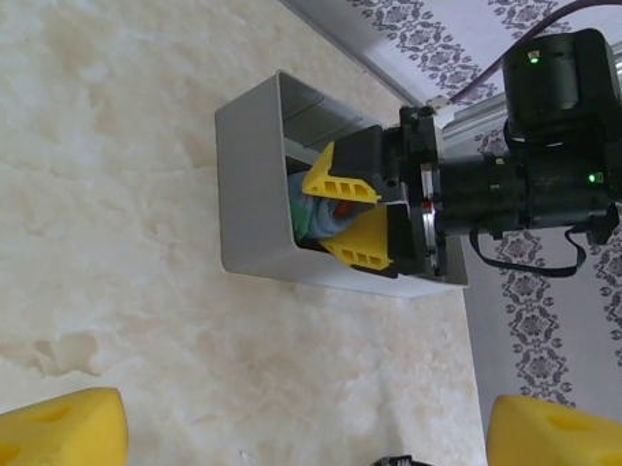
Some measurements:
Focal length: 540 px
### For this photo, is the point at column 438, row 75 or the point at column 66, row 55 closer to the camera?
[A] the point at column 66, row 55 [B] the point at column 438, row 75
A

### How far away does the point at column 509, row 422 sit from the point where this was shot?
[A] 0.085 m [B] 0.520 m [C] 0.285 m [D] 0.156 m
A

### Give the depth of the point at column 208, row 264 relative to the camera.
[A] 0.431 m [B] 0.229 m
A

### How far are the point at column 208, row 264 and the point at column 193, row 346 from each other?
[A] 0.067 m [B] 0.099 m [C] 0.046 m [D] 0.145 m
A

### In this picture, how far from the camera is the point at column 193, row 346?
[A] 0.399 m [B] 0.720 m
A

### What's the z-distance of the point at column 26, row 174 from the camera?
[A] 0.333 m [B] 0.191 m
A

